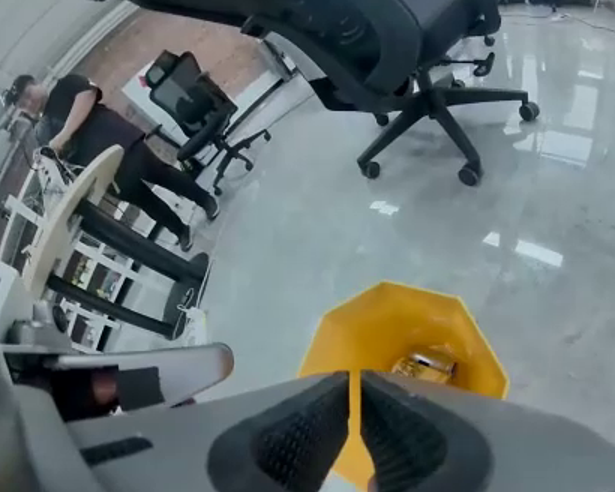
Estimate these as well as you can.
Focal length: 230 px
- shallower of pixel x=357, y=249 and pixel x=393, y=110: pixel x=393, y=110
- pixel x=284, y=267 depth value (centimeters): 84.3
- additional distance pixel x=177, y=293 beyond pixel x=411, y=161 (centimeters): 65.5
- pixel x=237, y=125 observed depth (centimeters): 337.6
- Euclidean distance pixel x=357, y=249 to pixel x=177, y=293 (centimeters): 124.0
- pixel x=248, y=371 depth estimate (centimeters): 70.0
- d(pixel x=284, y=267, pixel x=237, y=125) (centimeters): 336.2
